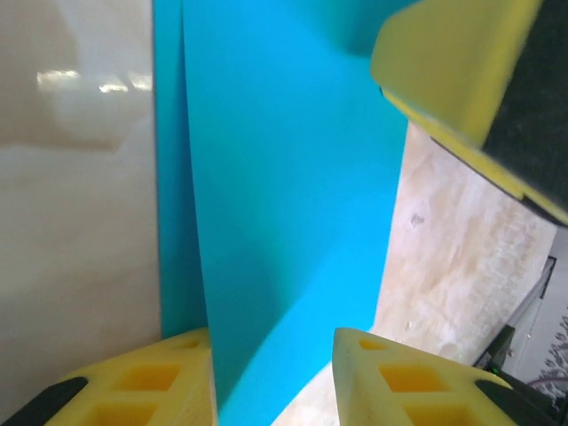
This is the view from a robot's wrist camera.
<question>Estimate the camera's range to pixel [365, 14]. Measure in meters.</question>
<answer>0.099 m</answer>
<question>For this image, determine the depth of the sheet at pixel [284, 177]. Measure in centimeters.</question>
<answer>9.7 cm</answer>
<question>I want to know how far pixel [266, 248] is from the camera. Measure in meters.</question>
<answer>0.101 m</answer>
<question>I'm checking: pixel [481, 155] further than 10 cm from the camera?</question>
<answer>no</answer>
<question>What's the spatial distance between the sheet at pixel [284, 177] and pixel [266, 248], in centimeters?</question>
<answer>2.1 cm</answer>
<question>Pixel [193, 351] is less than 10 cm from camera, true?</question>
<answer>yes</answer>
